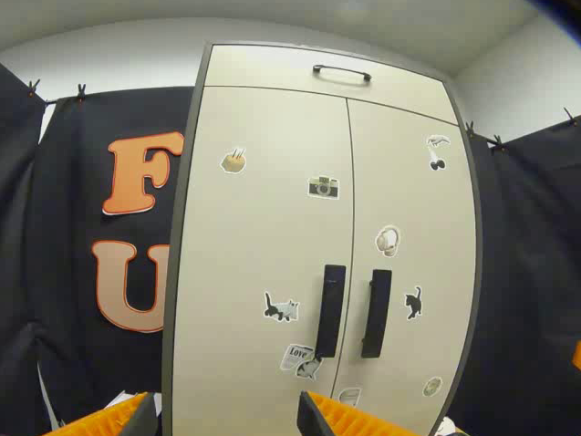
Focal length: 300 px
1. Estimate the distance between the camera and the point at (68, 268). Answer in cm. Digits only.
76.7
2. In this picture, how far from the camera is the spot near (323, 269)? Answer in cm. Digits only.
43.2
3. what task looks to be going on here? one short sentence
The gripper seems to be facing a closed cabinet, possibly about to open it.
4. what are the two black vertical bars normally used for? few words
pulling the doors open
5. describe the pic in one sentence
A tall cream cabinet with dark edges, black handles and small stickers stands in front of black curtains with orange letters on the left, and orange gripper fingers show at the bottom.
